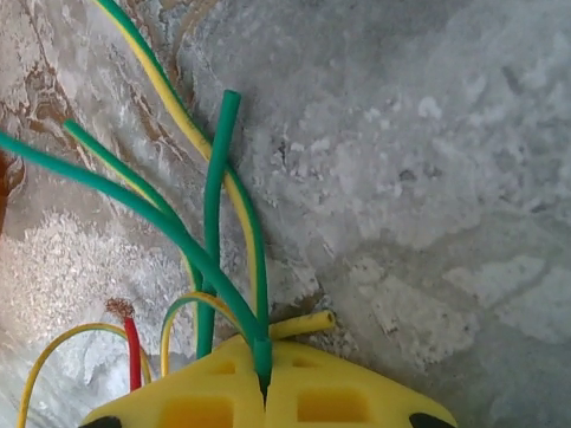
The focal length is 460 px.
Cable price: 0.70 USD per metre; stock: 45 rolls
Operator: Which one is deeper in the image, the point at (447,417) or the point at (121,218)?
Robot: The point at (121,218) is the more distant one.
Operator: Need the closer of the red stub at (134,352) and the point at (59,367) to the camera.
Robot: The red stub at (134,352) is nearer.
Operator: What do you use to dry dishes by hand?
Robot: A dish towel
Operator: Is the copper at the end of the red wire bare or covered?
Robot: Bare and frayed
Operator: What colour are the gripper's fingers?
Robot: Yellow
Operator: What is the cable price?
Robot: The cable price is 0.70 USD per metre.
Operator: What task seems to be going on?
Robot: The gripper seems to be picking up or sorting pieces of wire.
